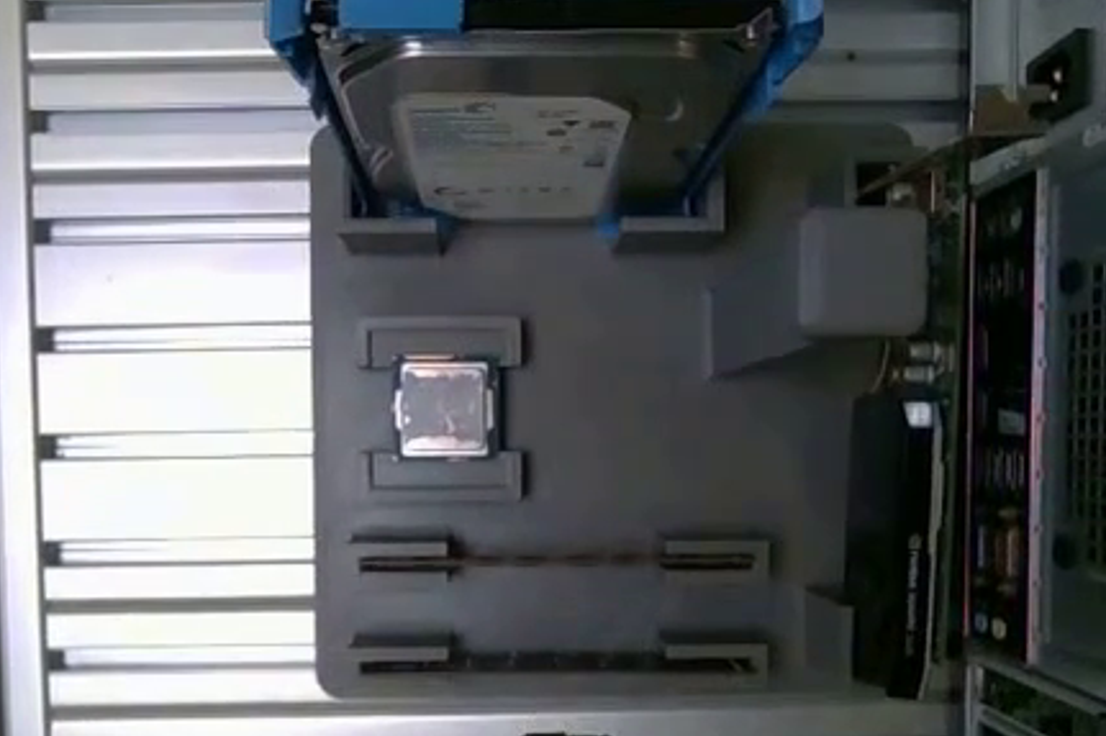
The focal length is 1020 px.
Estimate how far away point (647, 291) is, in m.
0.362
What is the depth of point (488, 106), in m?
0.247
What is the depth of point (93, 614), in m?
0.374
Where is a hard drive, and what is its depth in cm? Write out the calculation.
Position in the image: (532, 88)
Opposite edges: (300, 77), (779, 87)
Size in pixels = sqrt((779 - 300)^2 + (87 - 77)^2) = 479 px
Physical size: about 11.2 cm
Distance from the camera = focal length * physical size / size in pixels = 1020 * 11.2 / 479 = 23.8 cm
